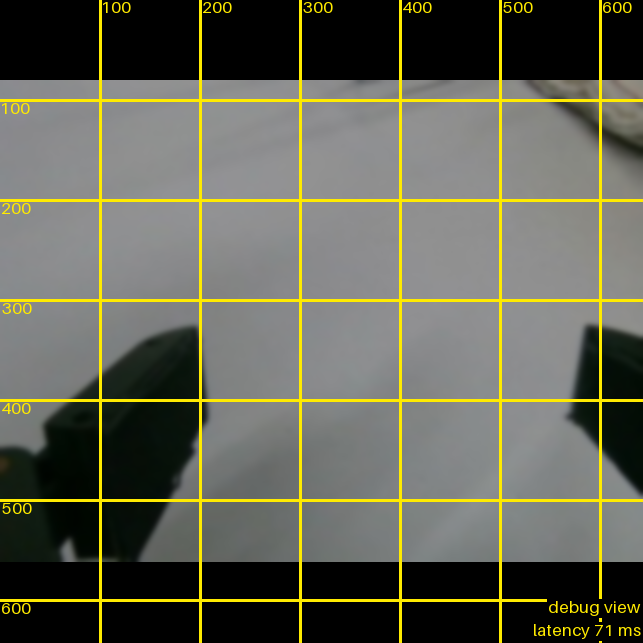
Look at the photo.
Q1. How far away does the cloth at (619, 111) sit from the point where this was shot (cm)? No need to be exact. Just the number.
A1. 25

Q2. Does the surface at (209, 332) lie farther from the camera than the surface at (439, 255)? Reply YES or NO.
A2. NO

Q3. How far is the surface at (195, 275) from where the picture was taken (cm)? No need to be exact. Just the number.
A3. 17

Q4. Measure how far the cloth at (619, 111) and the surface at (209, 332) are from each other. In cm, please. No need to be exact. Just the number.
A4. 27

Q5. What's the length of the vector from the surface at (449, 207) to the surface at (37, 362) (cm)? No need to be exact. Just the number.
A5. 18

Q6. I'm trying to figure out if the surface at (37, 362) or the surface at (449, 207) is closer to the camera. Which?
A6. surface at (37, 362)

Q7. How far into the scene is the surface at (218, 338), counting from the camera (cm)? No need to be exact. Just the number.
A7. 15

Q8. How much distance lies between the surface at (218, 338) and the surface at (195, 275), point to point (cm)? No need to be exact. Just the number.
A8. 3

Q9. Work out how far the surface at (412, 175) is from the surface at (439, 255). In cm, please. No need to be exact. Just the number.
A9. 6

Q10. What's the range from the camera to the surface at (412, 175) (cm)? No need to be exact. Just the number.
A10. 22

